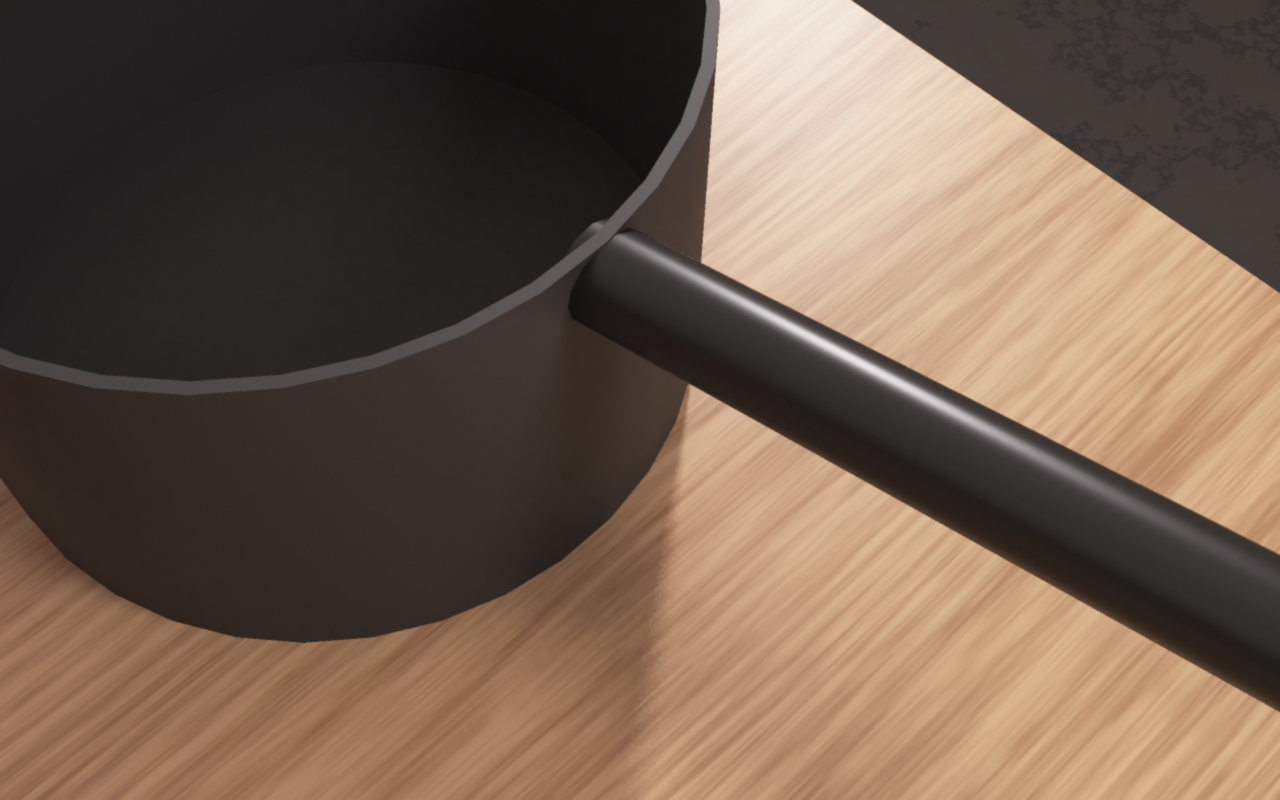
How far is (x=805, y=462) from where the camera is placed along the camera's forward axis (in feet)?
1.398

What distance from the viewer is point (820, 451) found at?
0.296m

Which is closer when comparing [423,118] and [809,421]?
[809,421]

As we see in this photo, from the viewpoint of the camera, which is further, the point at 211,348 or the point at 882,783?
the point at 211,348

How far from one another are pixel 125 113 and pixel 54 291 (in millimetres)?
59

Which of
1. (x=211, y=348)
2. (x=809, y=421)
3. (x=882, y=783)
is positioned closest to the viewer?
(x=809, y=421)

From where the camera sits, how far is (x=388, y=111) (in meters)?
0.489

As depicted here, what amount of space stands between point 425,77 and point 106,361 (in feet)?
0.426

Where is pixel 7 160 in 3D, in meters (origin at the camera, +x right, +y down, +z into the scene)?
(-0.171, -0.065, 0.444)

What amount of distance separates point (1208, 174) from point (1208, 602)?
5.136ft

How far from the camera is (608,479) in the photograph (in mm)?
400

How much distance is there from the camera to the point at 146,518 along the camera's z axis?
13.80 inches

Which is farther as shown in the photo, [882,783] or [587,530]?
[587,530]

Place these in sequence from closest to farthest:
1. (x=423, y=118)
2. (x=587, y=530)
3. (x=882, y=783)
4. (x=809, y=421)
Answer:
(x=809, y=421), (x=882, y=783), (x=587, y=530), (x=423, y=118)

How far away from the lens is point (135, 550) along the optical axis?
369 millimetres

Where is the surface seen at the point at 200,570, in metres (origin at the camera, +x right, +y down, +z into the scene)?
(-0.099, 0.038, 0.368)

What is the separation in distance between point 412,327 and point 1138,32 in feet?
5.110

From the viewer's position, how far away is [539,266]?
45.7cm

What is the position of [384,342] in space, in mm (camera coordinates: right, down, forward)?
(-69, -16, 443)

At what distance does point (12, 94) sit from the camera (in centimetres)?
43.7

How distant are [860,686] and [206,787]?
0.155m

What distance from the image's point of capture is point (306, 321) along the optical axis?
44.7 centimetres

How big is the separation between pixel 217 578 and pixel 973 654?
179mm
